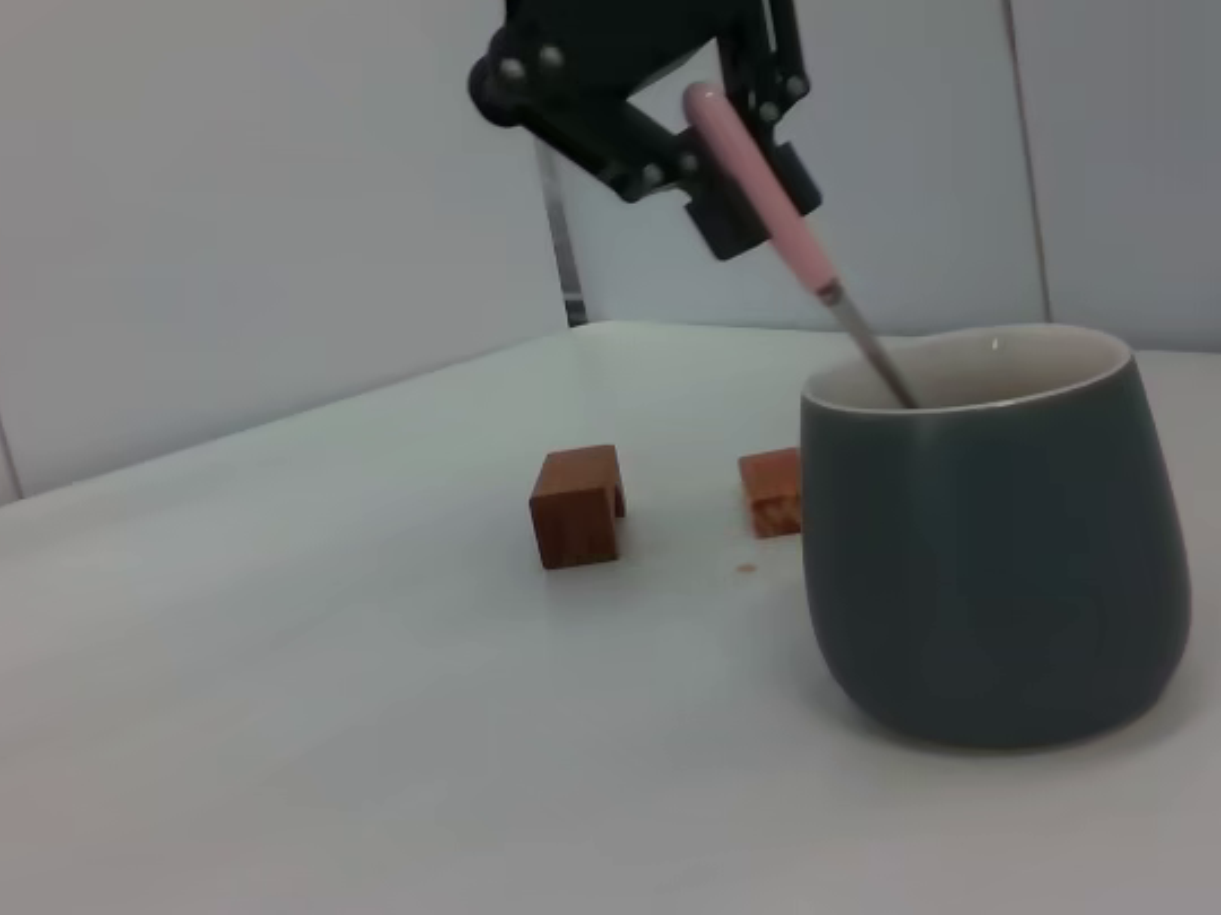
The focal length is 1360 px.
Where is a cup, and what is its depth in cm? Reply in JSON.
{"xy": [996, 570], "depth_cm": 31.6}
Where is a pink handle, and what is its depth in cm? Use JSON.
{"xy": [711, 111], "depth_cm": 36.1}
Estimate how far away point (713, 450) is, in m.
0.639
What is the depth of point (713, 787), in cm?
34.5
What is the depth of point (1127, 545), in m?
0.317
